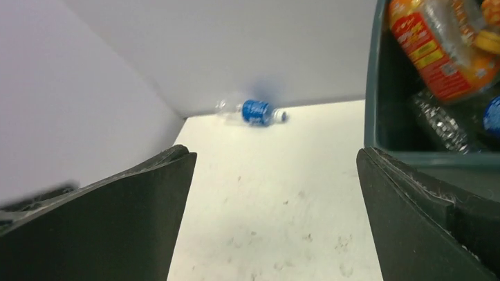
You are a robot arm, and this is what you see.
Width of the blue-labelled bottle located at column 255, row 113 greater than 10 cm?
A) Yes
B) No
B) No
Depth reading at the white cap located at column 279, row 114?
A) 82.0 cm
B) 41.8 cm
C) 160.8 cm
A) 82.0 cm
